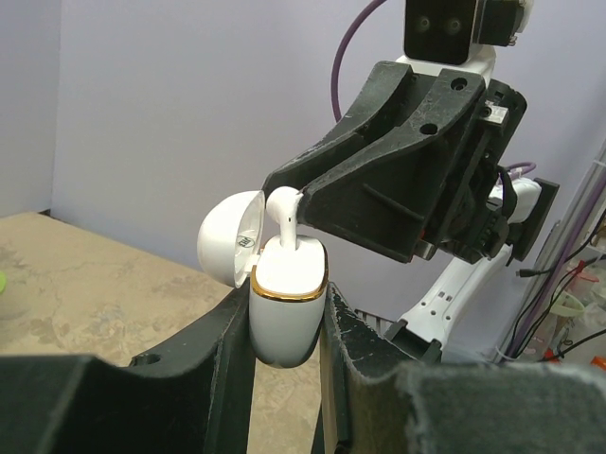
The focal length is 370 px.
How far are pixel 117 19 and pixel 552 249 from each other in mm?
916

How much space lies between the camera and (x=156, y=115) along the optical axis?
2.433 feet

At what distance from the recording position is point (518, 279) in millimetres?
690

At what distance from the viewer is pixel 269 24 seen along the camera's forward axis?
65.3 cm

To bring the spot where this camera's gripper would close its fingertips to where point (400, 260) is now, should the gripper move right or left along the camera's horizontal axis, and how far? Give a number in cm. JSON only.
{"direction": "right", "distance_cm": 5.4}

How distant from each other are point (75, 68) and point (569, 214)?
987mm

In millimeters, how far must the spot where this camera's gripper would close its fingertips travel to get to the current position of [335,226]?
32

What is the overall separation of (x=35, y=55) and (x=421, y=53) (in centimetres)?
79.5

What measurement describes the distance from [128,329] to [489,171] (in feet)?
1.71

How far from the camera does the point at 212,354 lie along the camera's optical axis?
77mm

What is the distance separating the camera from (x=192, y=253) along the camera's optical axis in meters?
0.81

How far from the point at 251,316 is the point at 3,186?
848 millimetres

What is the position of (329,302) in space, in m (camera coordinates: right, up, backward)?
(0.006, -0.023, -0.116)

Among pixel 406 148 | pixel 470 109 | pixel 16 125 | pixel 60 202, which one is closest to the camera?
pixel 406 148

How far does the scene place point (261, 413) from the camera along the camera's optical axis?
0.47m

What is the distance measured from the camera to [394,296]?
757 mm

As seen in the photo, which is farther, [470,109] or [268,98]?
[268,98]

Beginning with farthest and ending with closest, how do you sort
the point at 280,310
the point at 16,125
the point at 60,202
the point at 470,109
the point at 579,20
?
the point at 60,202
the point at 16,125
the point at 579,20
the point at 470,109
the point at 280,310

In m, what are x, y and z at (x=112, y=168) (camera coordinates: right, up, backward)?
(-0.426, 0.133, -0.794)

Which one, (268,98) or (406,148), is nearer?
(406,148)

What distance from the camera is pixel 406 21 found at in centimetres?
20.8

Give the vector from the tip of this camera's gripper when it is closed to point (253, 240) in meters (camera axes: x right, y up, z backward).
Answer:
(-0.011, 0.021, 0.019)

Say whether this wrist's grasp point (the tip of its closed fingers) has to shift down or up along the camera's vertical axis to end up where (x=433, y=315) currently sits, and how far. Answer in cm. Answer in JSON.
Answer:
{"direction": "down", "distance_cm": 8.4}

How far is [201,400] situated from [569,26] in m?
0.75

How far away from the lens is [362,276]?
2.488 ft

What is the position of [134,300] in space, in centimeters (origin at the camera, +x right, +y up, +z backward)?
(-29.0, -11.7, -61.1)

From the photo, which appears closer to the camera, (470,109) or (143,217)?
(470,109)
